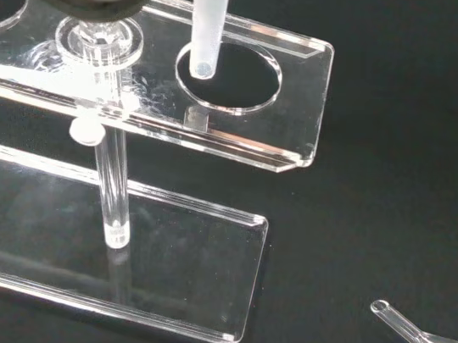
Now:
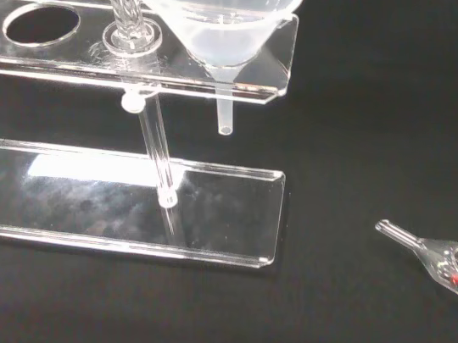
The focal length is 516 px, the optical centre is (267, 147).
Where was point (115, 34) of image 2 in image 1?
[75, 32]
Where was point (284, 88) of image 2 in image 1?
[309, 155]
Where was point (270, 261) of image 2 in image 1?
[236, 340]
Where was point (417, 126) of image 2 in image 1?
[427, 181]
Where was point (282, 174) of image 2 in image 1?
[264, 219]
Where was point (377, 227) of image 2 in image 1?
[372, 308]
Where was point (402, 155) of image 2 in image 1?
[407, 215]
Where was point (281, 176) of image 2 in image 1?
[263, 223]
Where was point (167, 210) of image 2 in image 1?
[114, 252]
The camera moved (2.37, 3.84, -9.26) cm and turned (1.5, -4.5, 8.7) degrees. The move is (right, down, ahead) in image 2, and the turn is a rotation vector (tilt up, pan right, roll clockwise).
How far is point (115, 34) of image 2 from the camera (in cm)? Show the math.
Match in image 1: (75, 32)
Lens distortion: small
Without the rotation = (75, 32) rotated by (-1.5, 4.5, -8.7) degrees = (107, 75)
Disparity in y = 75 - 34 = 41 px
Pixels from centre = 75 - 147 = -72 px
Depth = (focal length * move down - pixels from centre * move ahead) / disparity = (516 * 3.84 - (-72) * (-9.26)) / 41 = (1981.44 - 666.72) / 41 = 1314.72 / 41 = 32.1 cm
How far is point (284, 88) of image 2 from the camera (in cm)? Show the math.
Match in image 1: (309, 155)
Lens distortion: small
Without the rotation = (309, 155) rotated by (-1.5, 4.5, -8.7) degrees = (352, 159)
Disparity in y = 159 - 88 = 71 px
Pixels from centre = 159 - 147 = 12 px
Depth = (focal length * move down - pixels from centre * move ahead) / disparity = (516 * 3.84 - 12 * (-9.26)) / 71 = (1981.44 - (-111.12)) / 71 = 2092.56 / 71 = 29.5 cm
